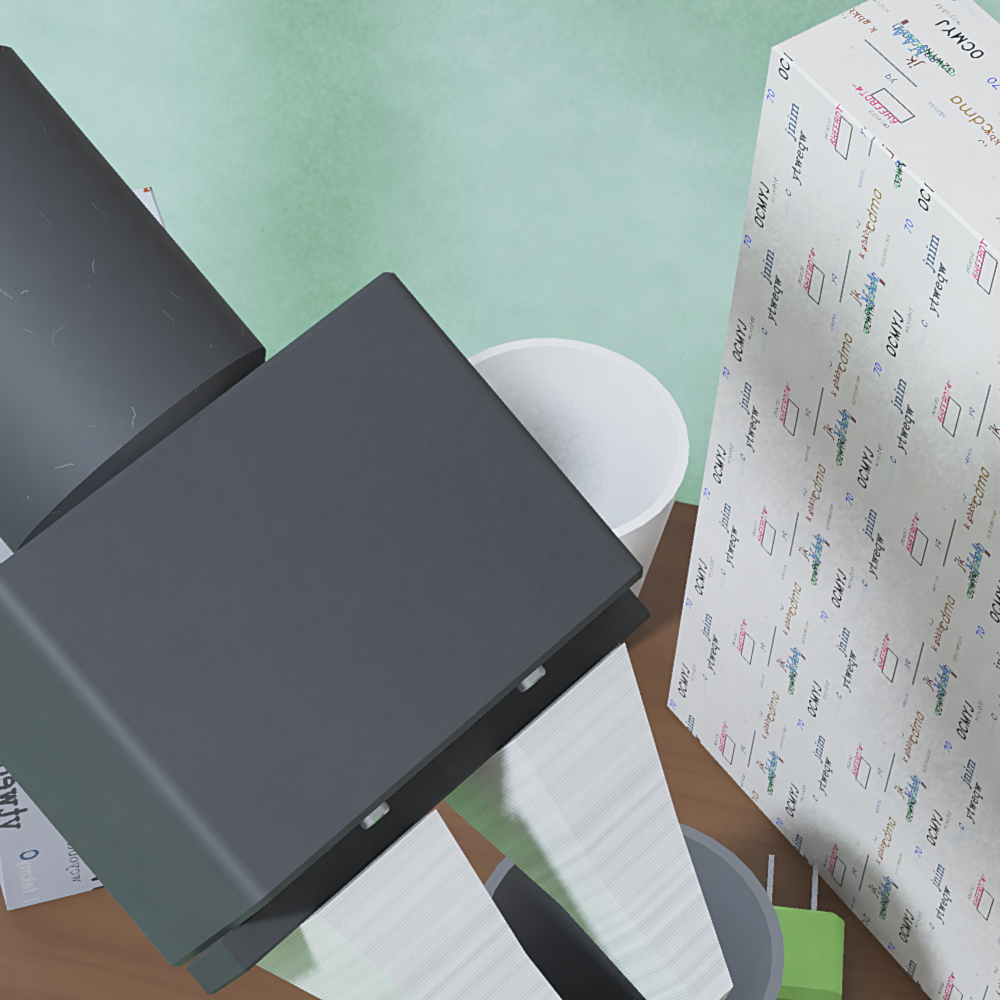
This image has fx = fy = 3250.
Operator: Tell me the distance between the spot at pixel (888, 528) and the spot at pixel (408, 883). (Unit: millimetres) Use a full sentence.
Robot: The distance of the spot at pixel (888, 528) from the spot at pixel (408, 883) is about 356 mm.
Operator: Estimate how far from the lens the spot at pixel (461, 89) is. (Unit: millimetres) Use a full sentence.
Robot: The camera sees the spot at pixel (461, 89) at a depth of 1381 mm.
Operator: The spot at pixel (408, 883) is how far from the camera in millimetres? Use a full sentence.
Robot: The camera is separated from the spot at pixel (408, 883) by 479 mm.
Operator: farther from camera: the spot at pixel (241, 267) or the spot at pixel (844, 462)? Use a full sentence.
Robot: Between the spot at pixel (241, 267) and the spot at pixel (844, 462), the more distant from the lens is the spot at pixel (241, 267).
